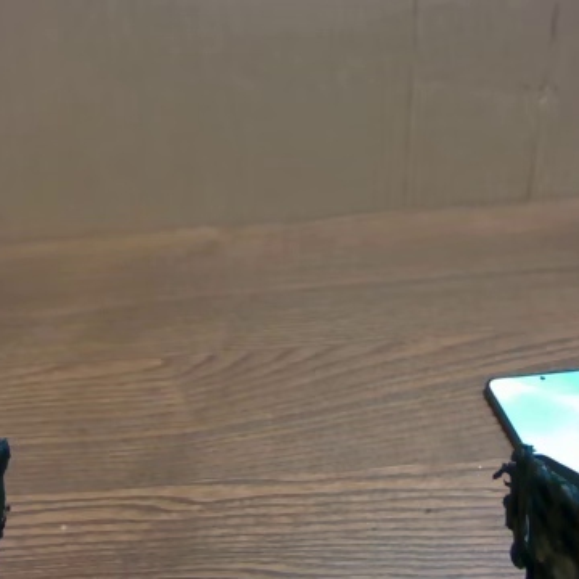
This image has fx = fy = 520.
What is the depth gap between the gripper fingertips and the phone seen at 565,412, along the approach direction only? (in cm) Roughly is fine.
About 18 centimetres along the axis.
Lateral shift needed to align the end effector with the phone seen at 565,412? (in cm) Roughly is fine.
Looks like 18 centimetres right.
